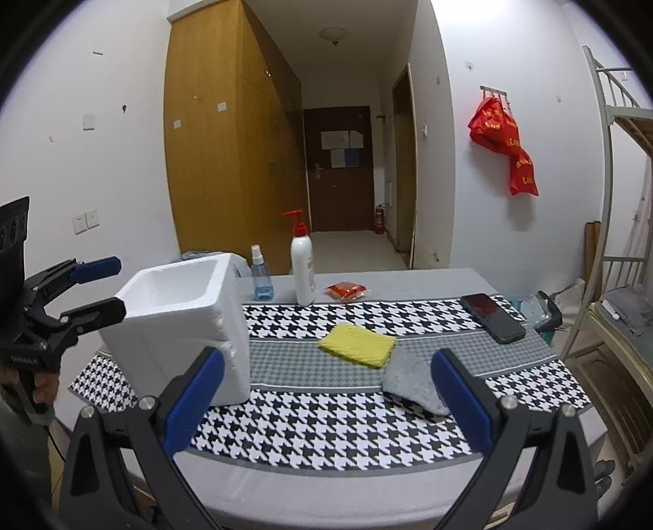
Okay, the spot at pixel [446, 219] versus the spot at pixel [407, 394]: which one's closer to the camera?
The closer one is the spot at pixel [407, 394].
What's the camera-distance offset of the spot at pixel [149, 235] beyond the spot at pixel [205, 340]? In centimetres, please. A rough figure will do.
Roughly 103 cm.
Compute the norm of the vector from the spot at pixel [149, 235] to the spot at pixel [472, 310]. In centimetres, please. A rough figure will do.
Just about 168 cm.
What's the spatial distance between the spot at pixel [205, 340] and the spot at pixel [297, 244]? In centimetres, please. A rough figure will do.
About 28 cm apart.
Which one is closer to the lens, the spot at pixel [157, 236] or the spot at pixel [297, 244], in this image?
The spot at pixel [297, 244] is closer.
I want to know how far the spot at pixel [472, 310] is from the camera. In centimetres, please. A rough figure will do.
44 cm from the camera.
